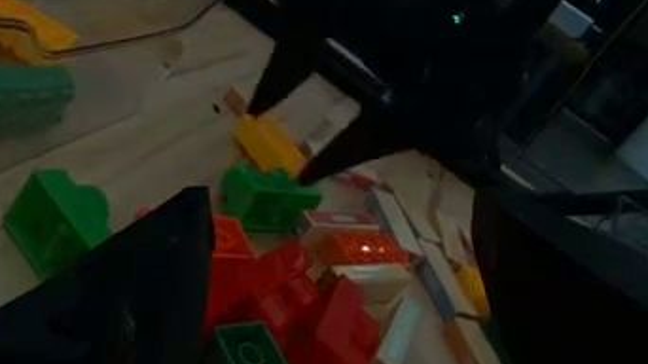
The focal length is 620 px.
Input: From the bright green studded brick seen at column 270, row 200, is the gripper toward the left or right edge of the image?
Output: right
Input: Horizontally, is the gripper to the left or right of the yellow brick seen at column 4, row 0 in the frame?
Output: right
